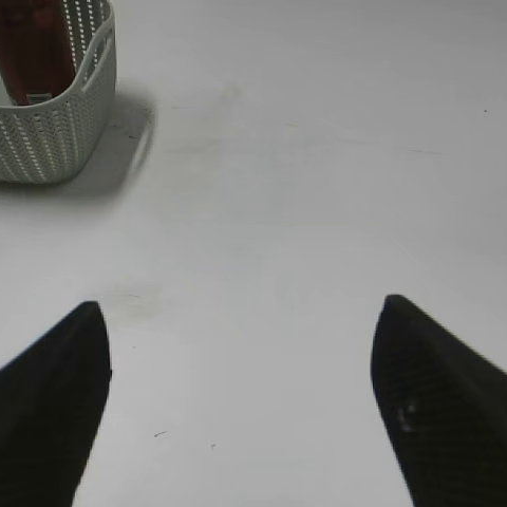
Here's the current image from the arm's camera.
Distance from the claw tips to the cola near (32, 48) is estimated at 31.6 cm.
Right now, the basket near (25, 143) is 29.0 cm from the gripper tips.
